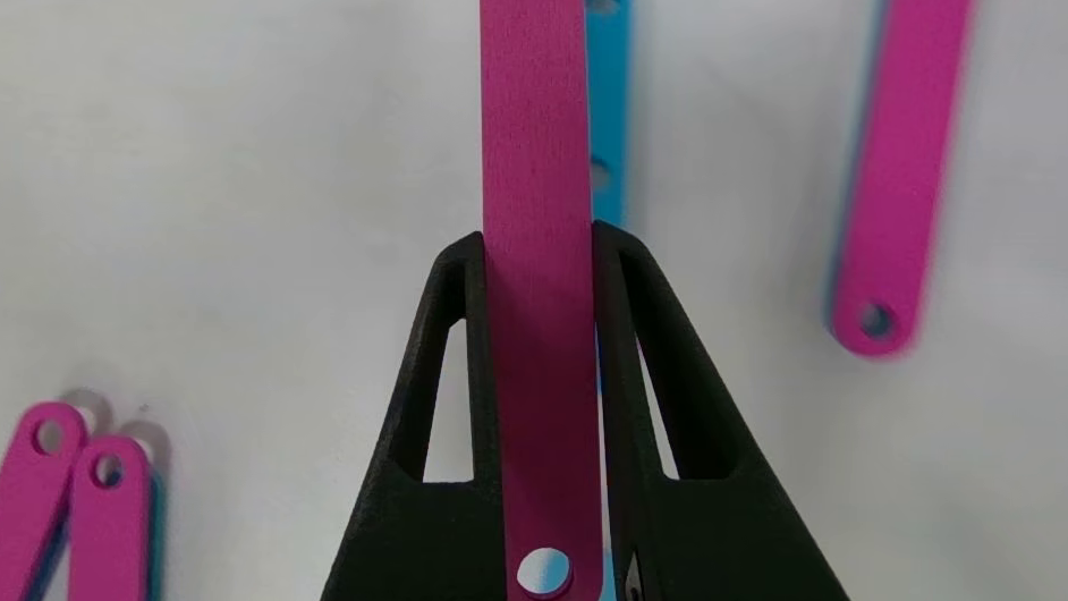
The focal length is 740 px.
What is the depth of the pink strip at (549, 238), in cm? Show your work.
Actual size ≈ 1.8 cm
Edge pixels: (483, 241), (591, 237)
Size in pixels = √((591 - 483)² + (241 - 237)²) = 108 px
Distance = focal length × actual size / size in pixels = 740 × 1.8 / 108 = 12.3 cm
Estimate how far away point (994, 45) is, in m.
0.198
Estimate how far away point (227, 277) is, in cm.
21.1
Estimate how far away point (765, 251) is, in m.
0.196
